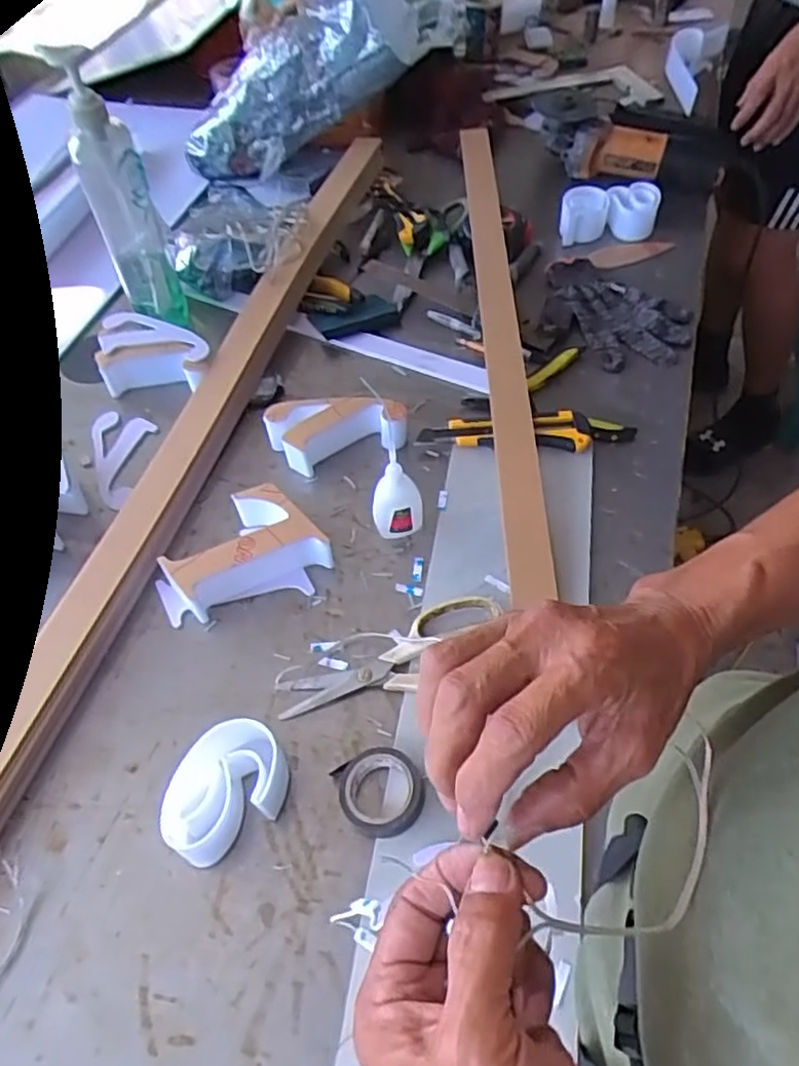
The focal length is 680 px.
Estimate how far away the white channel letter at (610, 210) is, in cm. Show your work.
Edge pixels: (559, 215), (659, 209)
Physical size ≈ 13.2 cm
Size in pixels = √((659 − 559)² + (215 − 209)²) = 100 px
Depth = focal length × physical size / size in pixels = 680 × 13.2 / 100 = 89.8 cm
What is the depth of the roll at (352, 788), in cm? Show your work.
Edge pixels: (331, 776), (422, 776)
Physical size ≈ 6.5 cm
Size in pixels = 422 − 331 = 91 px
Depth = focal length × physical size / size in pixels = 680 × 6.5 / 91 = 48.6 cm
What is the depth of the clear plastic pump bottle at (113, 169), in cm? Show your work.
Edge pixels: (63, 46), (173, 325)
Physical size ≈ 31.3 cm
Size in pixels = √((173 − 63)² + (325 − 46)²) = 300 px
Depth = focal length × physical size / size in pixels = 680 × 31.3 / 300 = 70.9 cm
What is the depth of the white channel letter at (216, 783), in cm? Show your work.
Edge pixels: (161, 837), (281, 747)
Physical size ≈ 10.6 cm
Size in pixels = √((281 − 161)² + (837 − 747)²) = 150 px
Depth = focal length × physical size / size in pixels = 680 × 10.6 / 150 = 48.1 cm
